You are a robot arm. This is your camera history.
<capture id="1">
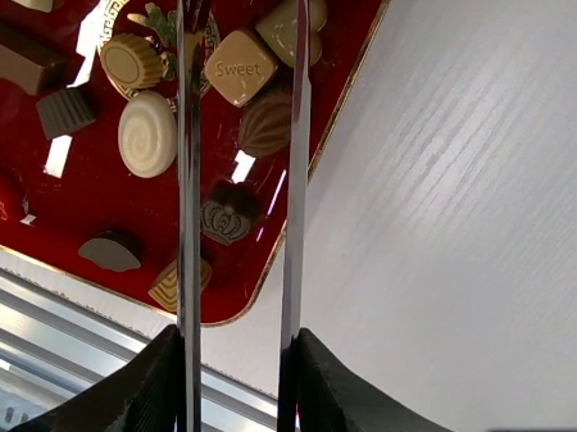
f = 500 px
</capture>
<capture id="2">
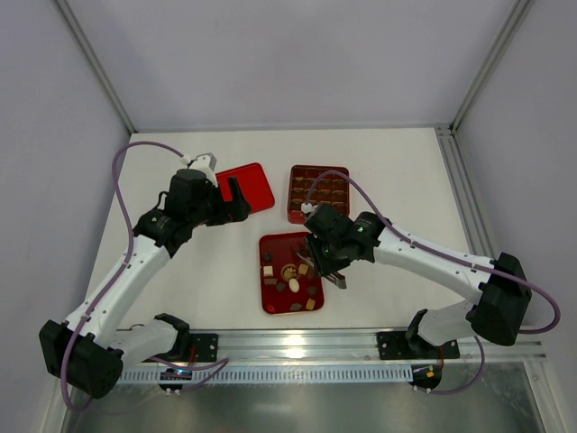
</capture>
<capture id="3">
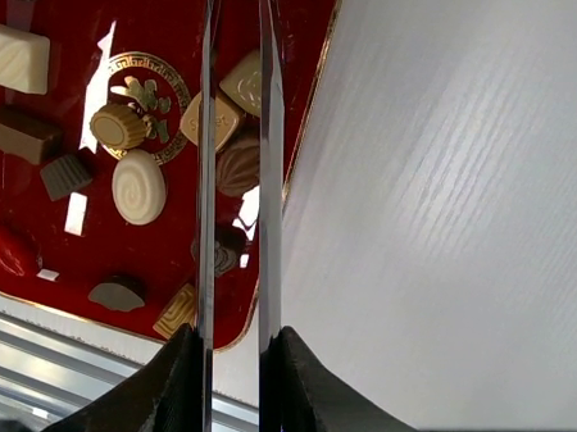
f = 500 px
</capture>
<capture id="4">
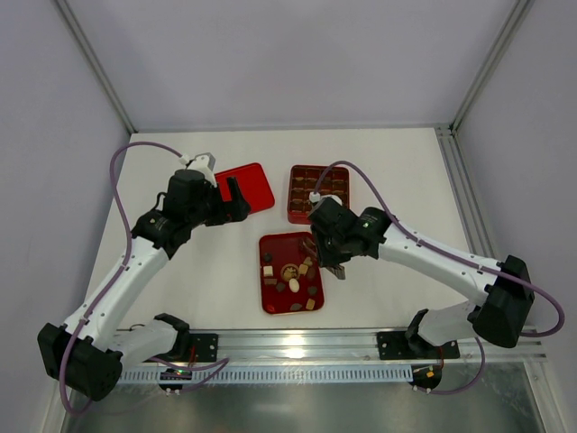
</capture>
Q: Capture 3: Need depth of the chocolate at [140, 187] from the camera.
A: 25.1 centimetres
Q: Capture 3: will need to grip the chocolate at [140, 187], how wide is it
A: 2.7 centimetres
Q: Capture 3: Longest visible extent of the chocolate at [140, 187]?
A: 3.8 centimetres
